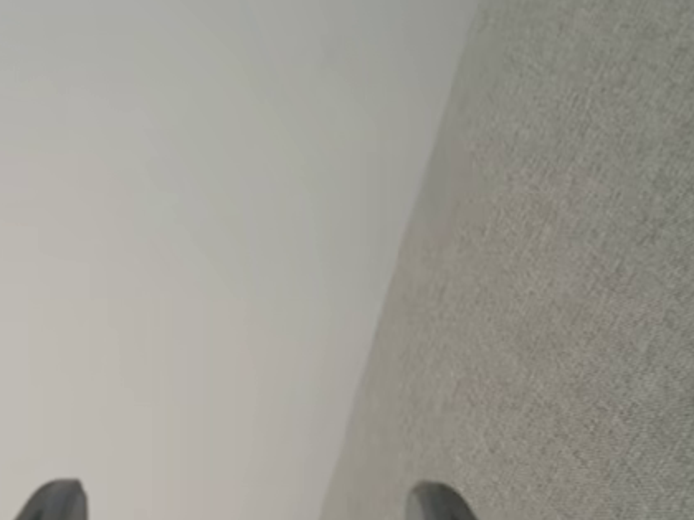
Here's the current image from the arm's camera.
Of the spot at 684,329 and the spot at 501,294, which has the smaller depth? spot at 684,329
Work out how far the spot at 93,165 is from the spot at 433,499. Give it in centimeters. 51.7
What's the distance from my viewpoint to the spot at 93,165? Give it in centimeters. 57.2
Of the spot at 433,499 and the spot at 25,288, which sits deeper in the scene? spot at 25,288
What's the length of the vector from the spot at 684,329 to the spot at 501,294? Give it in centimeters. 9.0
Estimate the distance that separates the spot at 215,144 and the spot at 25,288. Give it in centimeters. 18.3
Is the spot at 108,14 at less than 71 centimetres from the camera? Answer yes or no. yes
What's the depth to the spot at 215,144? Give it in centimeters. 57.8
